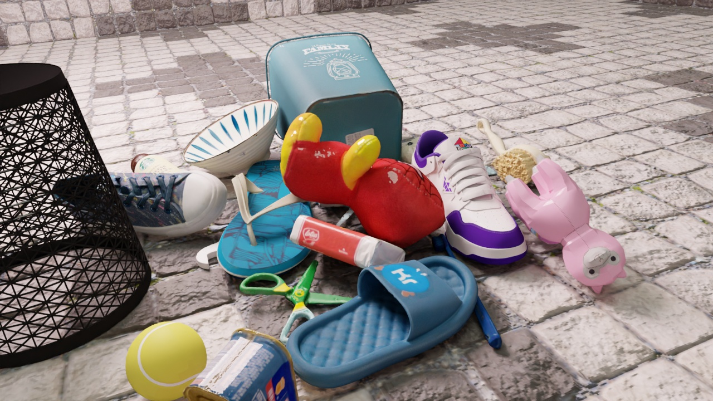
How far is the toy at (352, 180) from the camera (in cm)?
62.5
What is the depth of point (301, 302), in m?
0.531
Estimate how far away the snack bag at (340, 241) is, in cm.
58.1
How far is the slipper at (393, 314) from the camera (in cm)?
48.7
